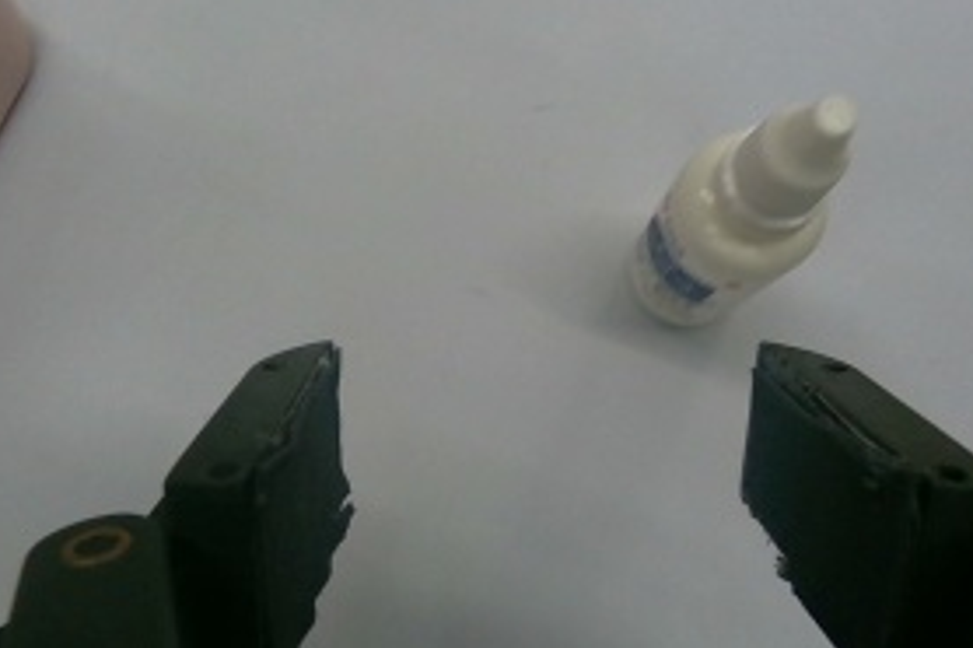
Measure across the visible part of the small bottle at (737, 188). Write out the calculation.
Real span ~ 2.8 cm
Endpoints: (708, 145), (790, 267)
Span in pixels = sqrt((790 - 708)**2 + (267 - 145)**2) = 147 px
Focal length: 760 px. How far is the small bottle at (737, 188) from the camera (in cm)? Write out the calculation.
Distance from the camera = focal length * real span / span in pixels = 760 * 2.8 / 147 = 14.5 cm
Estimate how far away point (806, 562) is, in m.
0.085
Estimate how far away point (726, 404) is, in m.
0.193
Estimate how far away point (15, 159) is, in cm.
20.2
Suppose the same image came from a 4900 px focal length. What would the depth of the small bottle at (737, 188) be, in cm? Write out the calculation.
Distance from the camera = focal length * real span / span in pixels = 4900 * 2.8 / 147 = 93.3 cm
